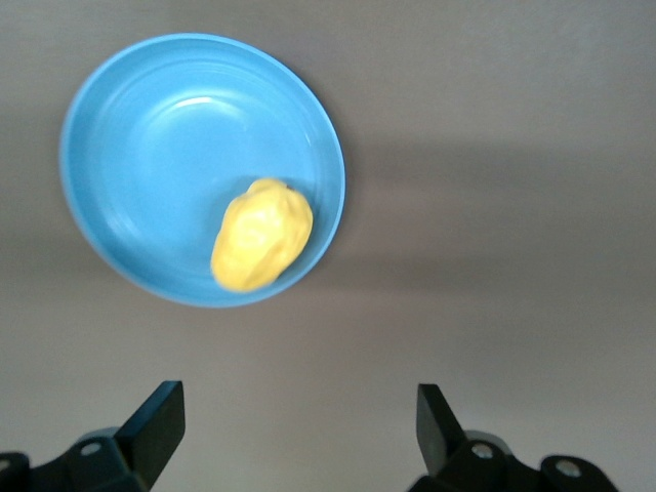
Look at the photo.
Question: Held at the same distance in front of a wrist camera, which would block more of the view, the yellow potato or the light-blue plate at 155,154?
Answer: the light-blue plate

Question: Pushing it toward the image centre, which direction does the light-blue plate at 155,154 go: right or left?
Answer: right

